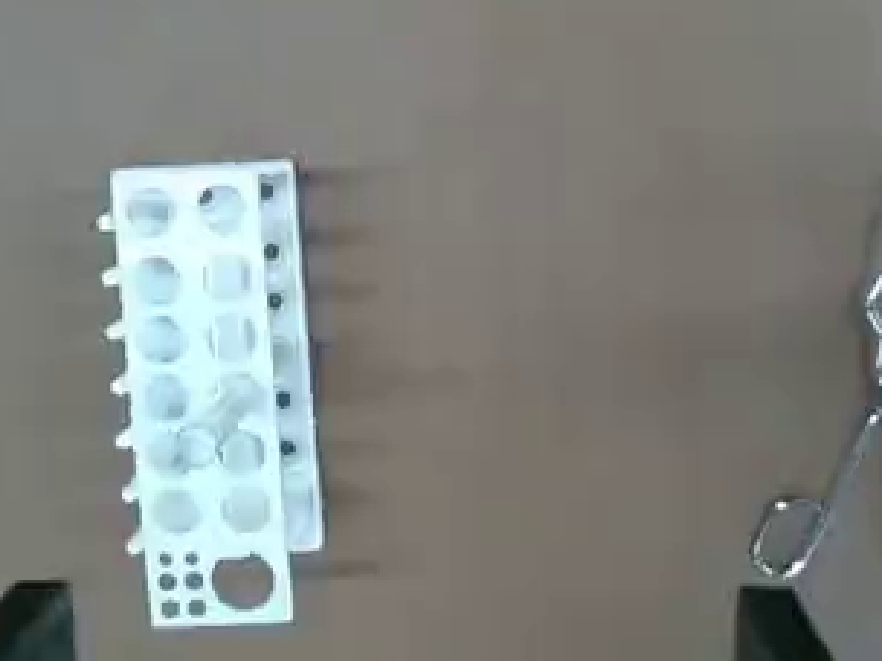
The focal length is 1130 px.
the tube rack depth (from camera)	53.3 centimeters
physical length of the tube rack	22.3 centimeters
